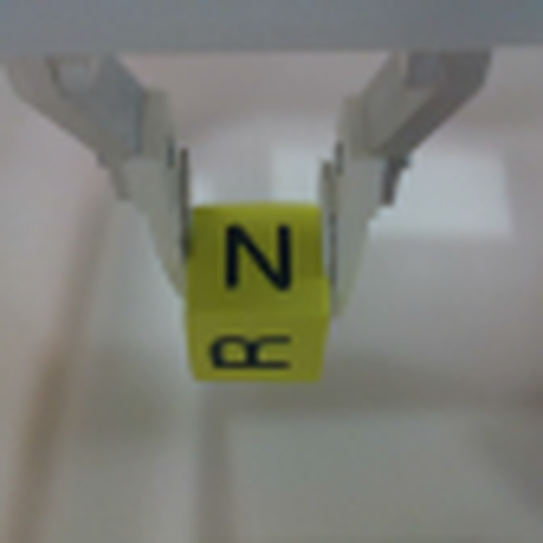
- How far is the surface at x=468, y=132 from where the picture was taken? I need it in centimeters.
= 30.9
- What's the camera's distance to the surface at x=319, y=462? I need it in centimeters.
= 22.8
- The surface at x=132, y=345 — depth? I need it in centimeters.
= 24.6
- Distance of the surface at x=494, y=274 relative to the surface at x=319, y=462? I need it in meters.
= 0.104
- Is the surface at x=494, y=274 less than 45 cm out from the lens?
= yes
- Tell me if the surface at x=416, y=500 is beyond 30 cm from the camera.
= no
